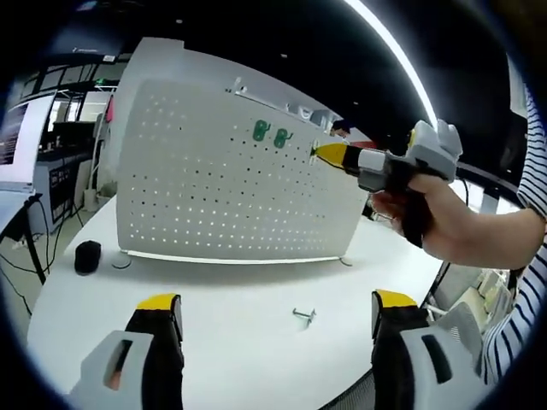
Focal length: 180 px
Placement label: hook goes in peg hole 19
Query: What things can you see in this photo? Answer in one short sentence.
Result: There is a white perforated board on a white table, green pieces on the board, a small hook, a dark rounded object, gripper fingers with yellow parts, and a person's arm in a striped sleeve.
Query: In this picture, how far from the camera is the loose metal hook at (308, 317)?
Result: The camera is separated from the loose metal hook at (308, 317) by 309 mm.
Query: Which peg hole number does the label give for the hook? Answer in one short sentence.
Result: The label says the hook goes in peg hole 19.
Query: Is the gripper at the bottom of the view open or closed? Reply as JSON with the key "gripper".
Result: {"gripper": "open"}
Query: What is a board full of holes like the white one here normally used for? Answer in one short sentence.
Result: It is normally used for hanging tools or other items on hooks.
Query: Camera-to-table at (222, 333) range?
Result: The camera depth at the table at (222, 333) is 228 mm.
